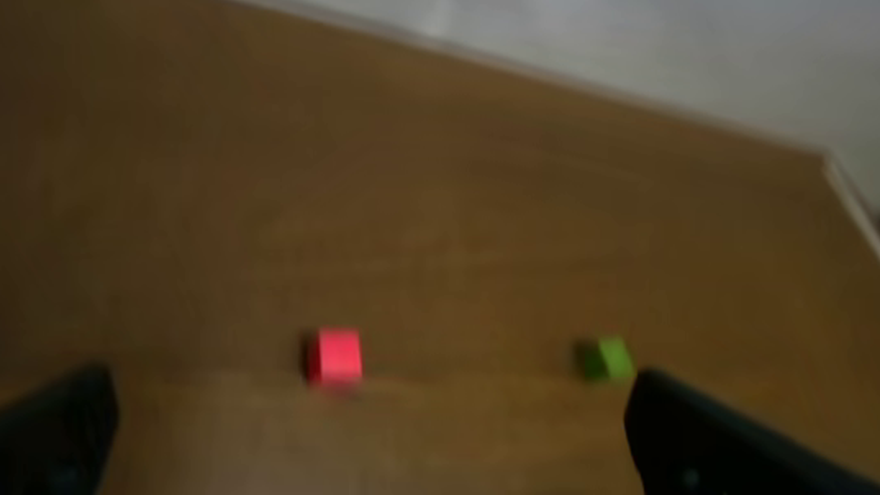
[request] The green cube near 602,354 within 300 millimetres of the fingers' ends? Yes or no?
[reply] No.
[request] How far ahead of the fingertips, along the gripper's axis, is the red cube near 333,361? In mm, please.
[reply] About 174 millimetres.
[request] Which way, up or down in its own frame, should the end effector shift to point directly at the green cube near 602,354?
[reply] Down.
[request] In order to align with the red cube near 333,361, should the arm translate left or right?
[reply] Left.
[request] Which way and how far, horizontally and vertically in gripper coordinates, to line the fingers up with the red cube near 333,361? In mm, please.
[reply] 30 millimetres left; 158 millimetres down.
